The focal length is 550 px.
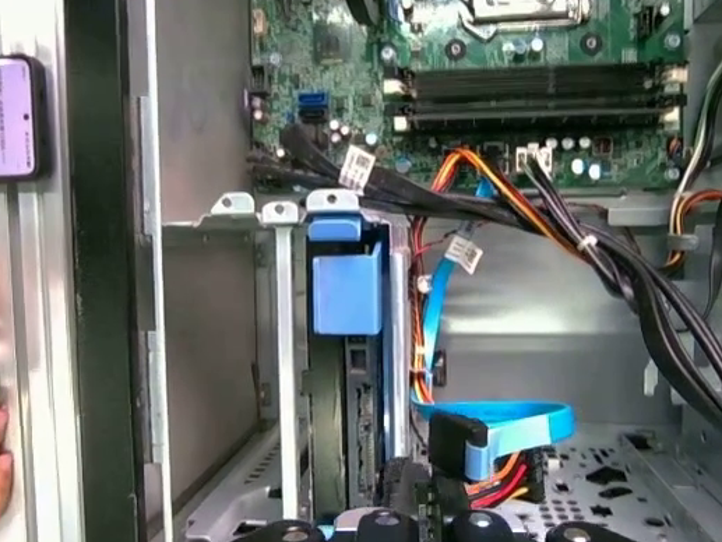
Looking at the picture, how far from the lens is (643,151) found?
29.6cm

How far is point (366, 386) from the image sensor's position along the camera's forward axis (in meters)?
0.192

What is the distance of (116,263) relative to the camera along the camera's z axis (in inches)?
7.01

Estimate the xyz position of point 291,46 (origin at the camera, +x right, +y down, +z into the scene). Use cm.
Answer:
(-4.0, -13.1, 32.2)

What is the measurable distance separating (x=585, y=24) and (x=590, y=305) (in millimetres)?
159

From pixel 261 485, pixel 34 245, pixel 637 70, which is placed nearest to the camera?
pixel 261 485

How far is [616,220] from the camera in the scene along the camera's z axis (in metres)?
0.305

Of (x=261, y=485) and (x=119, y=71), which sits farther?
(x=261, y=485)

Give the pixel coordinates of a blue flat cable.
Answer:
(502, 423)

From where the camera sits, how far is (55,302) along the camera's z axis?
1.238 feet

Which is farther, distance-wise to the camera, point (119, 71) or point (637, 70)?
point (637, 70)

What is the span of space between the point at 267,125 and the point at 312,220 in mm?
157

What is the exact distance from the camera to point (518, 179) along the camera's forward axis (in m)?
0.304

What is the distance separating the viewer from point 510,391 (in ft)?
1.085

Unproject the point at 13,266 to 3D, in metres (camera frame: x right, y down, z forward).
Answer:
(-0.233, -0.003, 0.380)

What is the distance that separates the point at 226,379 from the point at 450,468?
7.21 inches

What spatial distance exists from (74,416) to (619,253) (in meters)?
0.356

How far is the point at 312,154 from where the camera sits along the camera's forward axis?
0.263 metres
